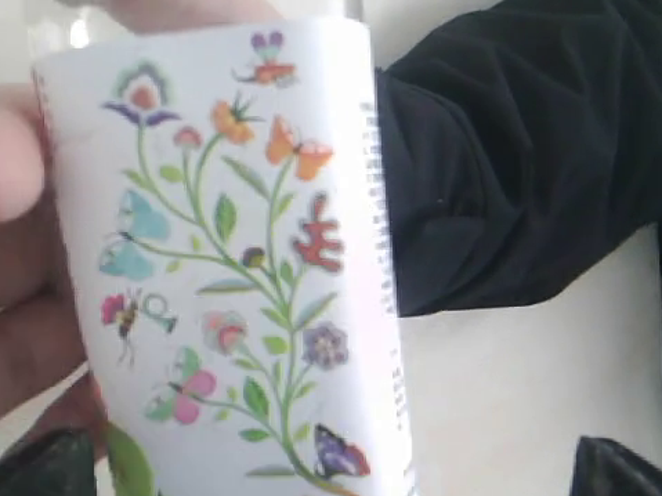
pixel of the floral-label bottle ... (256, 318)
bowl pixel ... not found
